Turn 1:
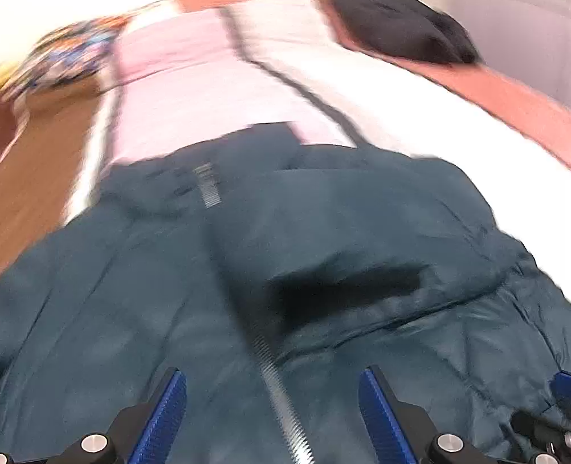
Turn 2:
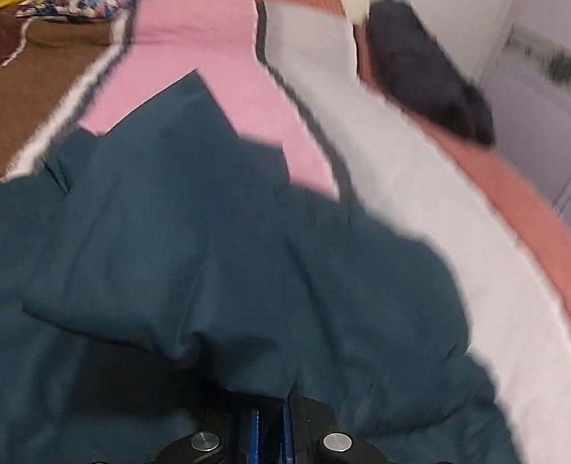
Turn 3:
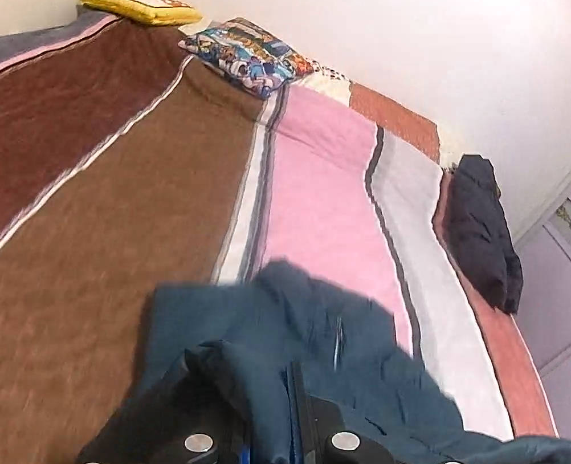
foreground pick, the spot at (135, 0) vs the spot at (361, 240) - the spot at (361, 240)
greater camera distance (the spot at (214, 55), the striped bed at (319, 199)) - the spot at (214, 55)
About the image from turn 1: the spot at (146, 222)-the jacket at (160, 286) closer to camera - the jacket at (160, 286)
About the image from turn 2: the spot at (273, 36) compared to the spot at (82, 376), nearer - the spot at (82, 376)
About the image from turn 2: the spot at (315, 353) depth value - 0.194 metres
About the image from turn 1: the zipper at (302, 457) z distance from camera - 0.164 metres
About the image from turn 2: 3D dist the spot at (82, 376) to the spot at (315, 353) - 0.128 metres
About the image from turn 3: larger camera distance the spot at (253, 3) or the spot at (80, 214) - the spot at (253, 3)
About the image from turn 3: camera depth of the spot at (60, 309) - 0.319 metres
